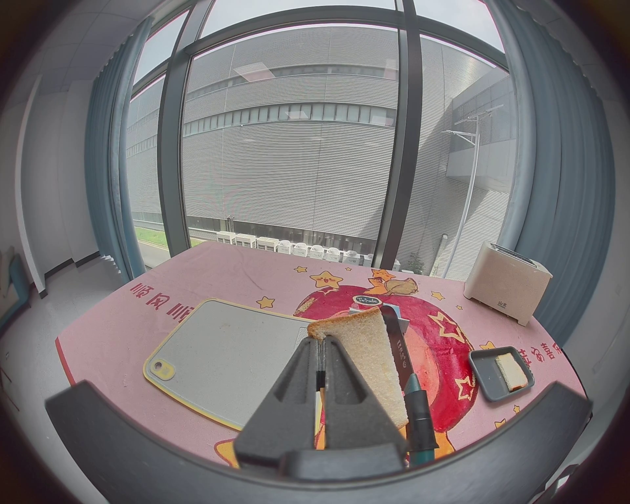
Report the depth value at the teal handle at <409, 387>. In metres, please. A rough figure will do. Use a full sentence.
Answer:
From the lens, the teal handle at <409, 387> is about 0.14 metres away.
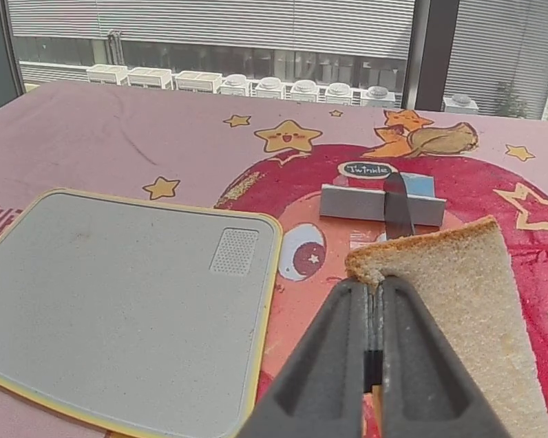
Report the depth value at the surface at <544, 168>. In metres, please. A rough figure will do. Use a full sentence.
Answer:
From the lens, the surface at <544, 168> is about 0.37 metres away.
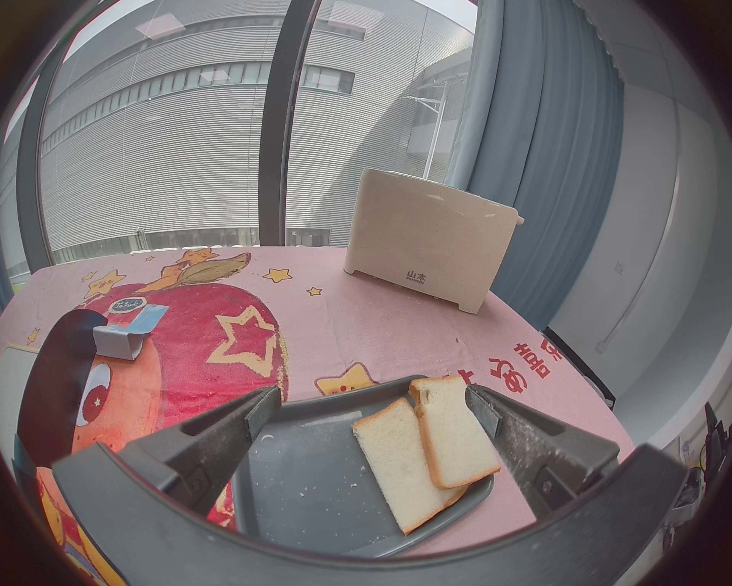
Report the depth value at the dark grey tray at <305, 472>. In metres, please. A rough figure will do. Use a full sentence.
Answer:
From the lens, the dark grey tray at <305, 472> is about 0.09 metres away.
